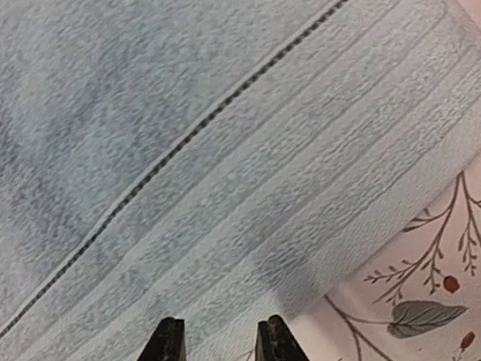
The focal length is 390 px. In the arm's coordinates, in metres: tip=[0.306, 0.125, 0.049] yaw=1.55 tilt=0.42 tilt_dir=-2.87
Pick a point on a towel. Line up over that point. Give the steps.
Towel: pixel (152, 88)
Spot straight below the gripper: (233, 276)
Error right in the picture ≈ -0.026 m
Error up in the picture ≈ 0.066 m
Picture right, in the arm's axes = (cos(yaw), sin(yaw)) = (cos(1.55), sin(1.55)) = (0.021, 1.000)
Picture up, in the arm's axes = (-sin(yaw), cos(yaw)) = (-1.000, 0.021)
Move = error right * picture right + error up * picture up = -0.026 * (0.021, 1.000) + 0.066 * (-1.000, 0.021) = (-0.067, -0.025) m
Target = tip + move = (0.306, 0.125) + (-0.067, -0.025) = (0.239, 0.100) m
Distance to move = sqrt((-0.067)^2 + (-0.025)^2) = 0.072 m
Lined up before the move (within 0.02 m)? 0.072 >= 0.02, so no
